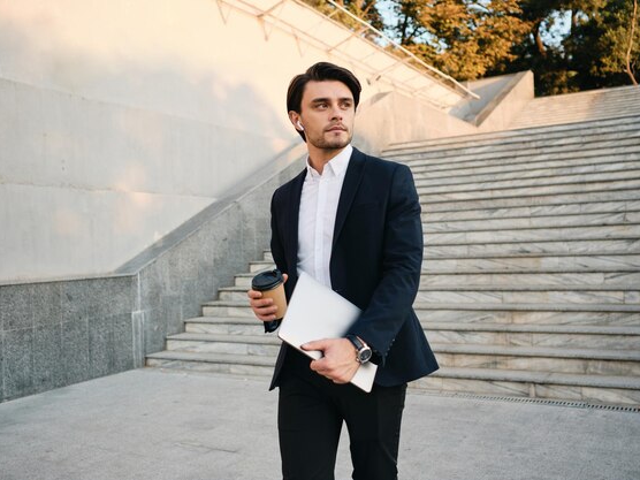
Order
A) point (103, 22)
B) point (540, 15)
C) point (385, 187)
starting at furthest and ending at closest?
point (540, 15), point (103, 22), point (385, 187)

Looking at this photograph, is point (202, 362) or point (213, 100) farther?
point (213, 100)

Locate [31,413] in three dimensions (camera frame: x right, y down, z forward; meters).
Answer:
(-2.34, 1.41, 5.28)

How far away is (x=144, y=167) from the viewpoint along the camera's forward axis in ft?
26.9

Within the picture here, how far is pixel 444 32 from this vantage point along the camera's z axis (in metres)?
23.5

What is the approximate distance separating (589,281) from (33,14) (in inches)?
252

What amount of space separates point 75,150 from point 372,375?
20.2ft

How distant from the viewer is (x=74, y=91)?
7.32 meters

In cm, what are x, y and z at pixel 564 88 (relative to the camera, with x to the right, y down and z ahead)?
(1027, -638, 2733)

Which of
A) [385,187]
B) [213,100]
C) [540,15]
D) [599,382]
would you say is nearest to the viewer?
[385,187]

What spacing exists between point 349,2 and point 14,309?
799 inches

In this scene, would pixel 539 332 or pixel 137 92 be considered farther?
pixel 137 92

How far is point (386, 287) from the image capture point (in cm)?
200

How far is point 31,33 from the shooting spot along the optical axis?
22.5 ft

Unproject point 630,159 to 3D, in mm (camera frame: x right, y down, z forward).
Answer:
(4342, -1128, 9109)

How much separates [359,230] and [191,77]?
7.79 meters

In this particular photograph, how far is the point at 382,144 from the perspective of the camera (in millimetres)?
12633

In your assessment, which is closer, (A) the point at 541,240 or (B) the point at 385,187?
(B) the point at 385,187

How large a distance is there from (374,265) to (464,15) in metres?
22.2

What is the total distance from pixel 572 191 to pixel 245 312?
4.48 metres

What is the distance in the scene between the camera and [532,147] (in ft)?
34.8

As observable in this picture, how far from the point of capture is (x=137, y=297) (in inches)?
281

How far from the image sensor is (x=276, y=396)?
18.2ft
